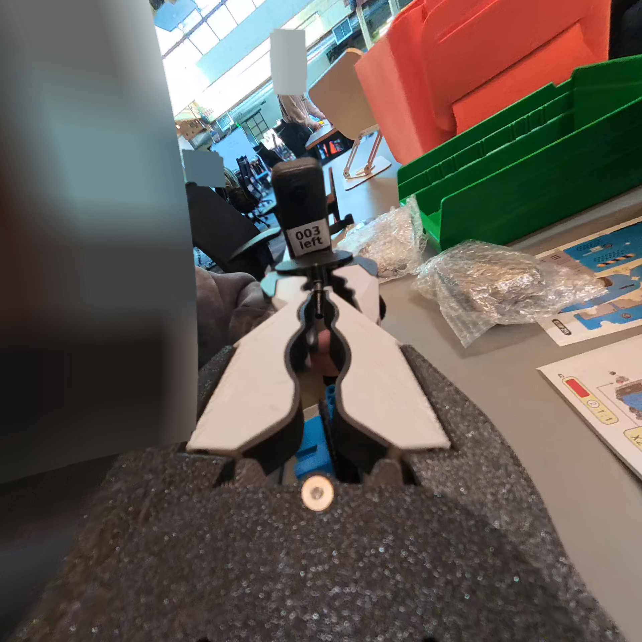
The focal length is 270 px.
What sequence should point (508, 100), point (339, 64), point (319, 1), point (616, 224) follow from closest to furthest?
point (616, 224)
point (508, 100)
point (339, 64)
point (319, 1)

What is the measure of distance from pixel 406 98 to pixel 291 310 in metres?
0.54

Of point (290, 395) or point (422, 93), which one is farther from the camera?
point (422, 93)

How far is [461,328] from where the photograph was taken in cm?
27.2

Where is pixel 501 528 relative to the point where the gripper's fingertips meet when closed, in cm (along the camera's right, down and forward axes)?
(3.4, 5.4, -10.2)

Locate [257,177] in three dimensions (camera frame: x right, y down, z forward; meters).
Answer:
(-1.152, -2.603, 4.871)

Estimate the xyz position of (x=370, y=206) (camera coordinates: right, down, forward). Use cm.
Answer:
(13.0, -30.2, 71.1)

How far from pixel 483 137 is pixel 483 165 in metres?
0.04

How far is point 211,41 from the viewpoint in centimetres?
453.3

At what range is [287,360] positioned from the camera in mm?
88

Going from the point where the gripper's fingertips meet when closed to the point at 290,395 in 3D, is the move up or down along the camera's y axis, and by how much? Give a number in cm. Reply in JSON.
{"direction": "down", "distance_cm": 3.6}

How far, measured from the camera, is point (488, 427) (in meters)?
0.07

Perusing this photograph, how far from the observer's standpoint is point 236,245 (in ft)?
4.01

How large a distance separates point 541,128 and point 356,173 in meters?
0.64

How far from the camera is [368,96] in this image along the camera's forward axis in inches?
27.51

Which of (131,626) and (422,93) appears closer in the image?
(131,626)

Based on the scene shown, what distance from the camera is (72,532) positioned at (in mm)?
214

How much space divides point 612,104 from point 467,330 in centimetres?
41.1

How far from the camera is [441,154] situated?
46.1 centimetres

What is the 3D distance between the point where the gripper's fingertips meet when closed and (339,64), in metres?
0.97

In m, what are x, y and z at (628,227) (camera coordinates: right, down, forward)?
(0.326, -0.099, 0.285)

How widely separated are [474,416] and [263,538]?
0.187 ft

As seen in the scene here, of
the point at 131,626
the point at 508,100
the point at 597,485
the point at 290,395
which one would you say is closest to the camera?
the point at 131,626

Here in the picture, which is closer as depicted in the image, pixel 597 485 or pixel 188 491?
pixel 188 491

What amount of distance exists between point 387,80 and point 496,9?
18.7 centimetres

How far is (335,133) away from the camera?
245.4cm

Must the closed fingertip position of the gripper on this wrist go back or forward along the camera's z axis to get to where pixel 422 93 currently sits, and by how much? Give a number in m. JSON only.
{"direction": "forward", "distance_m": 0.294}
